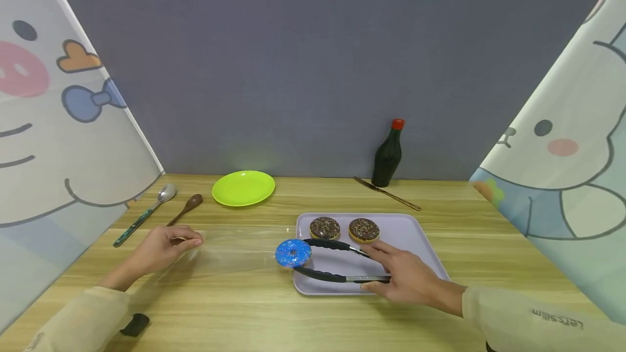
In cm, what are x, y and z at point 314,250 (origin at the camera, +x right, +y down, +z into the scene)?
(0.0, 19.5, 52.0)

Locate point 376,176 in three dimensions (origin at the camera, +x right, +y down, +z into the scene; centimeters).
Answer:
(18.9, 0.1, 67.9)

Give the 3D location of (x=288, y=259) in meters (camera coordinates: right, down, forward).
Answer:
(-0.048, 0.168, 0.400)

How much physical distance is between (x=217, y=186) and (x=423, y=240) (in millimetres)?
542

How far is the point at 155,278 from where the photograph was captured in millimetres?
414

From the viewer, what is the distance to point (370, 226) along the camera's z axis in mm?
509

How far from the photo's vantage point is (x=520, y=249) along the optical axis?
1.667ft

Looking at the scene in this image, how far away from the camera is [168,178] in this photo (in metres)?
0.689

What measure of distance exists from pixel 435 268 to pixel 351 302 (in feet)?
0.627

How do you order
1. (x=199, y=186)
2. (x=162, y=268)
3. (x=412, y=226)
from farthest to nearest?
(x=199, y=186) > (x=412, y=226) > (x=162, y=268)

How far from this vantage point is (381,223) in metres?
0.547

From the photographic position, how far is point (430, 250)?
0.482 metres

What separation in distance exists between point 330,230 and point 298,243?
0.095 m

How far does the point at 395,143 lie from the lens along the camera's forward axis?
2.007 feet

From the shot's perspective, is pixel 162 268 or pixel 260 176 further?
pixel 260 176

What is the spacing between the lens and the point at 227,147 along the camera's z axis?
841 mm

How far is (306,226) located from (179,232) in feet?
0.851

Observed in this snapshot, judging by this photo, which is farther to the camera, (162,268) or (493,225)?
(493,225)

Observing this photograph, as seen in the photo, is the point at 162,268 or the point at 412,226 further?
the point at 412,226

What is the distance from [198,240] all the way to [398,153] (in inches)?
21.35

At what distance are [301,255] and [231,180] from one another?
32.8cm

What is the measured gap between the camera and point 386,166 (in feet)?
2.129

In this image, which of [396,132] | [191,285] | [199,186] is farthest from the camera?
[199,186]
